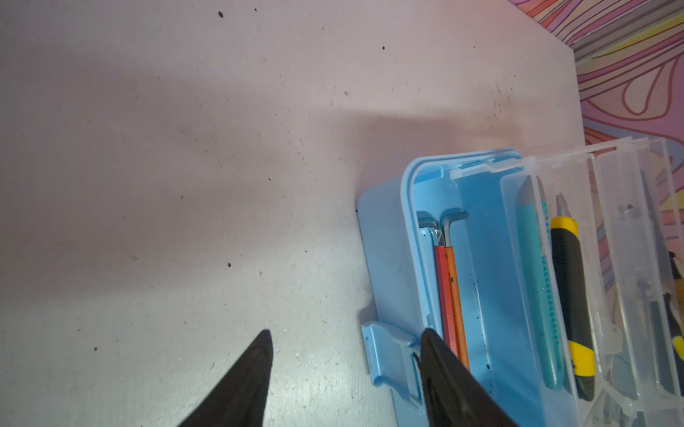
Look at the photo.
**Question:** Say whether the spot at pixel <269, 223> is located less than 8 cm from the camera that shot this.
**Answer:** no

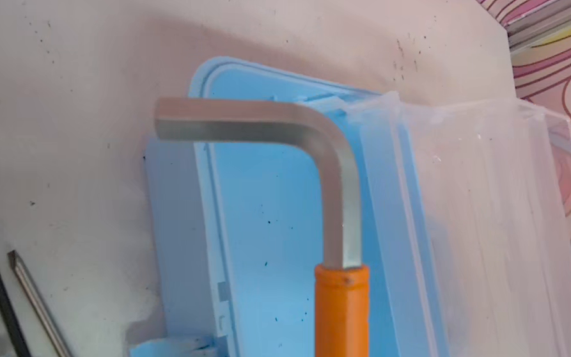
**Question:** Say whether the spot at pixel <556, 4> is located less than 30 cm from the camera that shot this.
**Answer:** no

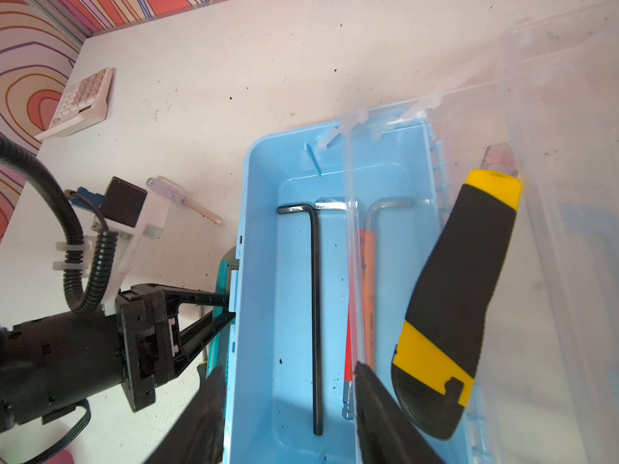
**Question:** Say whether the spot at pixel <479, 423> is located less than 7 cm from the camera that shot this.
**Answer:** no

